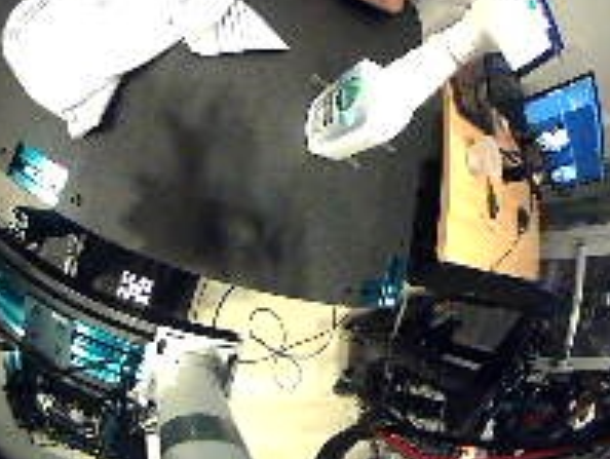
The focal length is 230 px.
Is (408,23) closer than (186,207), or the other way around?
(186,207)

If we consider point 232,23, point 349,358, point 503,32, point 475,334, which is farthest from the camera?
point 475,334

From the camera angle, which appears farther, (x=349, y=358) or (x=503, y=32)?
(x=349, y=358)

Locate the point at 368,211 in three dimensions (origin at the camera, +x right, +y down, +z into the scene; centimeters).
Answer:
(10.0, -2.7, 36.1)

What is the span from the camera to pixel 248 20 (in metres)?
0.231

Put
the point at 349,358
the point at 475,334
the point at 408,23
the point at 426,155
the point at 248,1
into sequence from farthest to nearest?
1. the point at 475,334
2. the point at 349,358
3. the point at 426,155
4. the point at 408,23
5. the point at 248,1

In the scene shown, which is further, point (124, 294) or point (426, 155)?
point (426, 155)

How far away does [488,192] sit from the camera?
1.997 feet

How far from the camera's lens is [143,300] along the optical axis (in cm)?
32.4

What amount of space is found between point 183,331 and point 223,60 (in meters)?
0.387

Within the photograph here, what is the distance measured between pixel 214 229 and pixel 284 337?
105.8 centimetres

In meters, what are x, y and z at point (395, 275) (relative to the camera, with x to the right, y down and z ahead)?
(0.158, 0.087, 0.402)

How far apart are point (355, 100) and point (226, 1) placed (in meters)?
0.218

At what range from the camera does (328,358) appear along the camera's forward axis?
127.6 cm

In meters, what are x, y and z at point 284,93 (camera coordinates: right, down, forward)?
(-0.030, -0.190, 0.289)

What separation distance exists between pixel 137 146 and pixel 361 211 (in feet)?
1.042

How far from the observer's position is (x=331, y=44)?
0.324 metres

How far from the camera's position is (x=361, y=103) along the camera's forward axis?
200 mm

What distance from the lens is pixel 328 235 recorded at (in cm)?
32.9

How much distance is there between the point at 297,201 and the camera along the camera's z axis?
12.03 inches

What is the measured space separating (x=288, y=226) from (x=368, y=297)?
0.182 metres

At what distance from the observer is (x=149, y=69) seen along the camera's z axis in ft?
0.672

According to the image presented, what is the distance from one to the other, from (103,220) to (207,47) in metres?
0.248
